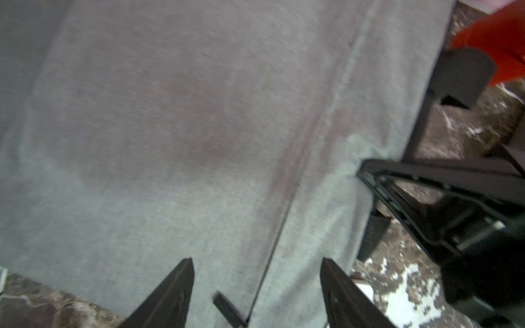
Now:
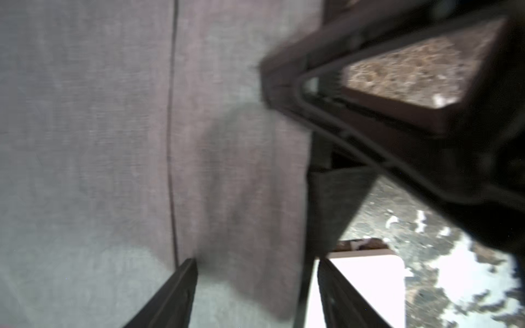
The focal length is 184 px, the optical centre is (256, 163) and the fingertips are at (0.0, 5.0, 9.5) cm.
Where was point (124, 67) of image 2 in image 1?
[273, 120]
